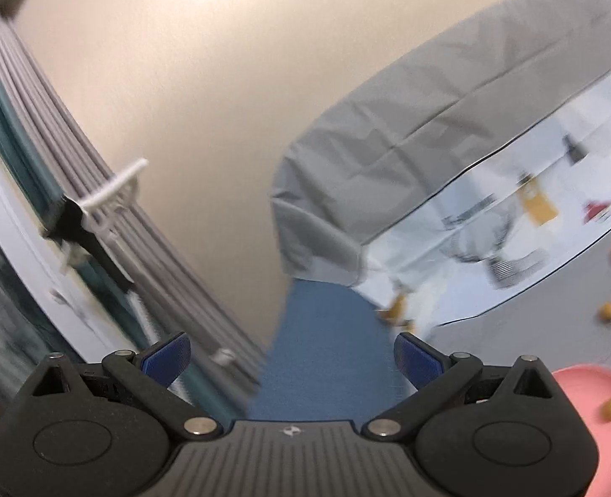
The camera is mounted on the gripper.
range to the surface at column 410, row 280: 25.0 inches.
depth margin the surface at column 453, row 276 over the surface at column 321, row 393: 9.4 inches.
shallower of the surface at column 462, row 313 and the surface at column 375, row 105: The surface at column 462, row 313.
